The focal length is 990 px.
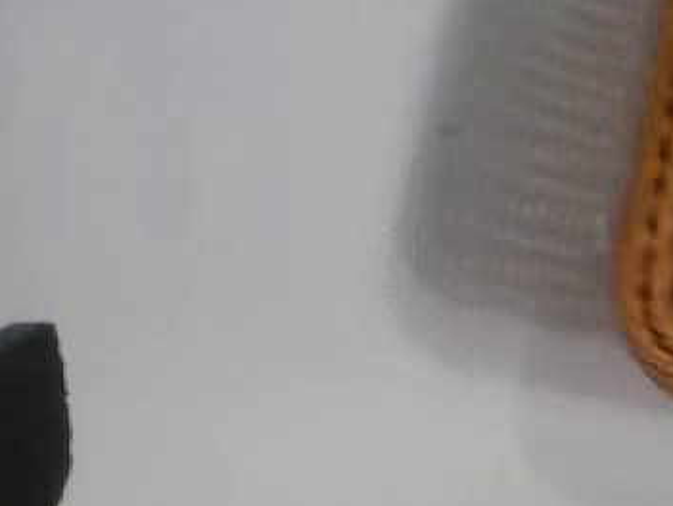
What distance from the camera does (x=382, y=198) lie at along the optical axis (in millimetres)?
387

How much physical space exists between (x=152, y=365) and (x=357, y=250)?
0.09m

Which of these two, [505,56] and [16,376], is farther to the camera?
[505,56]

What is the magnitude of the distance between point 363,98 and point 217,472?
153mm

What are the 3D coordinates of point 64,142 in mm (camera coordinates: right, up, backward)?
(-105, 43, -394)

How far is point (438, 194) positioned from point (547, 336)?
0.227ft

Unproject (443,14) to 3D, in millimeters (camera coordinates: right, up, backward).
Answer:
(44, 99, -405)

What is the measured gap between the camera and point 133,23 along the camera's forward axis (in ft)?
1.33

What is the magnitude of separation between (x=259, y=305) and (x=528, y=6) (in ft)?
0.54

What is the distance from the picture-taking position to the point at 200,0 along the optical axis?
40.8 cm

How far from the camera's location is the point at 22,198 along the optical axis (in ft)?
1.28

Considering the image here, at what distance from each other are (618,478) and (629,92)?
0.499 feet

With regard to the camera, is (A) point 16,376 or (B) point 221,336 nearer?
(A) point 16,376

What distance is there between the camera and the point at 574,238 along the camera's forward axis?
1.253 feet

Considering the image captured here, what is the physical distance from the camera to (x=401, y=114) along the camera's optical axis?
39.5cm

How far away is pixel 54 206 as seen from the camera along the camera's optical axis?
15.28 inches

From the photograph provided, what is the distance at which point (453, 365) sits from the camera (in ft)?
1.22

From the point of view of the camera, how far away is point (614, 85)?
39.6 cm

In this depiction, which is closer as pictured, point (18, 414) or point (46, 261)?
point (18, 414)

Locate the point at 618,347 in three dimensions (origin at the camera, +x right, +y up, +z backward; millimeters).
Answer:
(107, -36, -372)

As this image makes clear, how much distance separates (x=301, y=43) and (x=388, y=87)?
40mm
